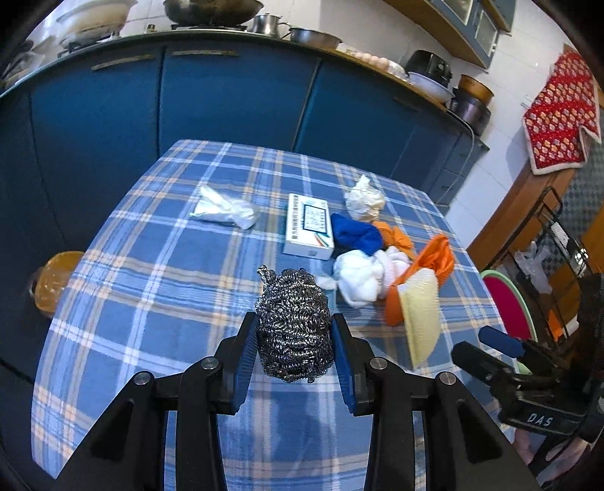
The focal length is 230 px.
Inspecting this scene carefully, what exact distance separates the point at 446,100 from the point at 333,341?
3.584 feet

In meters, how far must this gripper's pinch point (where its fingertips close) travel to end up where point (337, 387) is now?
0.080

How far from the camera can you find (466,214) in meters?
1.250

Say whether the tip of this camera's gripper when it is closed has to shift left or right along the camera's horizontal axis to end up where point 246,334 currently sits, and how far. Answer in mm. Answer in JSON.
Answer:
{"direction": "left", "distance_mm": 21}

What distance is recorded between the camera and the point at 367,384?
0.227ft

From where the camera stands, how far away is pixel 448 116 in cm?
72.2

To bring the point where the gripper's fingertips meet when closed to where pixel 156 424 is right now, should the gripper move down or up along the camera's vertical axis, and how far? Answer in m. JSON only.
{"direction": "down", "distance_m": 0.018}

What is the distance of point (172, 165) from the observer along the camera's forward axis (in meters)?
0.315

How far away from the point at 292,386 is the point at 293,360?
0.245 feet

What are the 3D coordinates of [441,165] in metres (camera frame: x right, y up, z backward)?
(0.744, 0.473, -0.965)

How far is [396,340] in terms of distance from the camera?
0.660ft

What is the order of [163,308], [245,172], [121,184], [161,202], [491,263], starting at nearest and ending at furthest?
[163,308], [161,202], [245,172], [121,184], [491,263]

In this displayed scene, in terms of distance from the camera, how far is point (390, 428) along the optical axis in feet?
0.152

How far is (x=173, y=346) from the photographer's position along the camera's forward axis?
5.91 inches

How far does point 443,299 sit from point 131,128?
2.284 ft

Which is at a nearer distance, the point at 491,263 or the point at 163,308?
the point at 163,308

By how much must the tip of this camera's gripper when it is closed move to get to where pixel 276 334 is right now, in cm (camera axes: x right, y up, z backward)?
(-0.9, -0.1, 2.6)

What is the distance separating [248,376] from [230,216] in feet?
0.612

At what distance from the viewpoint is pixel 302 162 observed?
415 mm

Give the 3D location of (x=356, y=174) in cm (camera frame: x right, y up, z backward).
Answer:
(12.1, 17.0, -44.3)

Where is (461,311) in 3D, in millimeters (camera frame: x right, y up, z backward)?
(219, -71, -247)

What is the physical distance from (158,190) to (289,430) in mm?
311

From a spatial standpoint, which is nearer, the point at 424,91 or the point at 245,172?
the point at 245,172

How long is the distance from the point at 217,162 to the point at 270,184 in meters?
0.104

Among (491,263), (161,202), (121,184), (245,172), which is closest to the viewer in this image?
(161,202)

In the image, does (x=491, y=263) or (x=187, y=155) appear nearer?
(x=187, y=155)

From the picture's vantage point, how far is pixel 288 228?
0.801 ft
